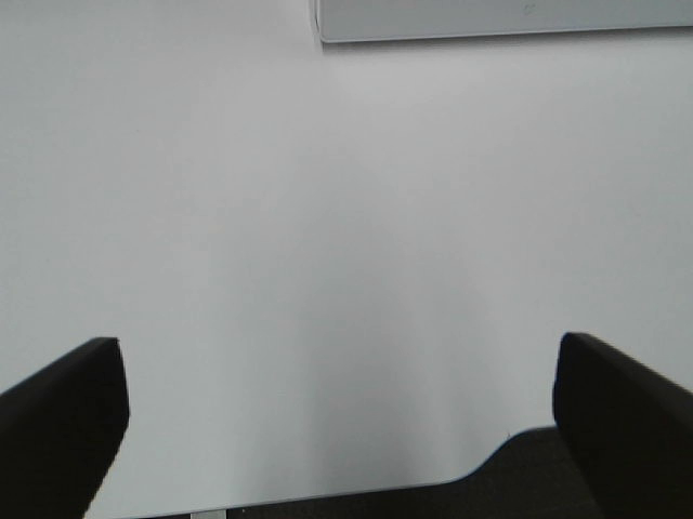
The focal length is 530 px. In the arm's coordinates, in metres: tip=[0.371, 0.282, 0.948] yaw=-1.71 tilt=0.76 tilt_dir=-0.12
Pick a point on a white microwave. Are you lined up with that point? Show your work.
White microwave: pixel (344, 21)
Going straight down, the gripper lands at: (339, 429)
Offset right in the image ≈ 0.000 m
Offset up in the image ≈ 0.296 m
Image right, in the arm's axes = (cos(yaw), sin(yaw)) = (cos(-1.71), sin(-1.71)) = (-0.139, -0.990)
Image up, in the arm's axes = (-sin(yaw), cos(yaw)) = (0.990, -0.139)
Move = offset right · image right + offset up · image up = 0.000 · (-0.139, -0.990) + 0.296 · (0.990, -0.139) = (0.293, -0.041) m
Target = tip + move = (0.371, 0.282) + (0.293, -0.041) = (0.664, 0.241) m
Distance to move = √(0.293² + (-0.041)²) = 0.296 m
Lined up (within 0.02 m)? 0.296 ≥ 0.02, so no
